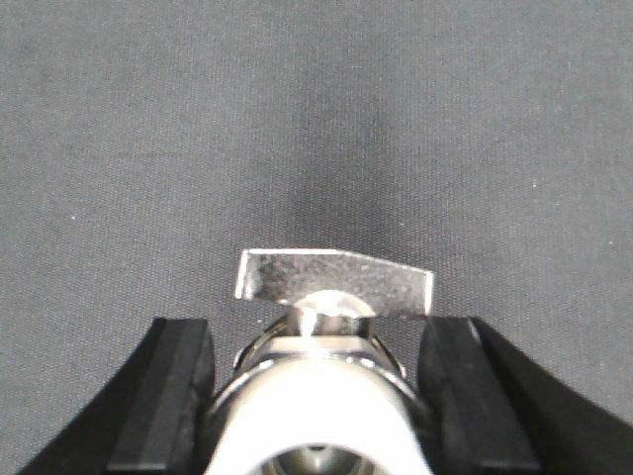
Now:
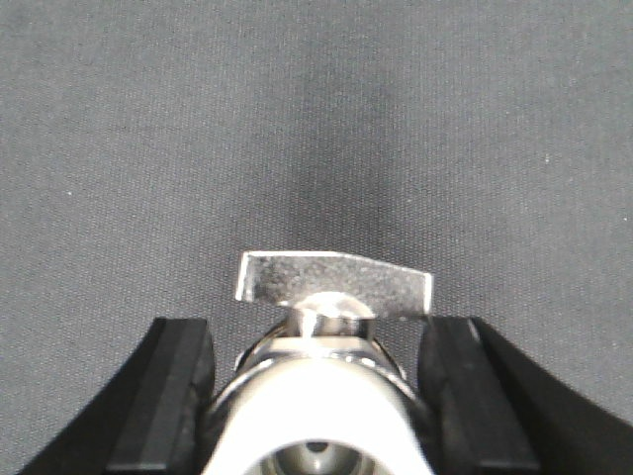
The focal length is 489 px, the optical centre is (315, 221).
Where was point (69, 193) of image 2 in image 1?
[73, 217]
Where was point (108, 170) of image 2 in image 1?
[110, 195]
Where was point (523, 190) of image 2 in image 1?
[512, 214]
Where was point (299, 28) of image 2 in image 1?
[295, 58]
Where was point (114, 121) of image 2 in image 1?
[117, 147]
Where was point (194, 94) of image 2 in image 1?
[194, 122]
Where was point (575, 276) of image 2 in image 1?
[562, 298]
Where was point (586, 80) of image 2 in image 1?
[570, 108]
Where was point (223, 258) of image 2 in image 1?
[222, 281]
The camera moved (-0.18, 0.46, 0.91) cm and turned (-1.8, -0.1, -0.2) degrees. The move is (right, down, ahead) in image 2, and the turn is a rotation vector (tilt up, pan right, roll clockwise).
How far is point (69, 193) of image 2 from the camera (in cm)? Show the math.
In image 1: (73, 217)
Lens distortion: small
With the camera's turn undone = (73, 217) rotated by (1.8, 0.1, 0.2) degrees = (74, 201)
Parallax in y = 201 - 193 = 8 px, too small to triangulate
Depth ≈ 28.6 cm
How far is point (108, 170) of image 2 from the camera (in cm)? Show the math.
In image 1: (110, 195)
Lens distortion: small
With the camera's turn undone = (110, 195) rotated by (1.8, 0.1, 0.2) degrees = (111, 179)
Parallax in y = 179 - 170 = 9 px, too small to triangulate
Depth ≈ 28.8 cm
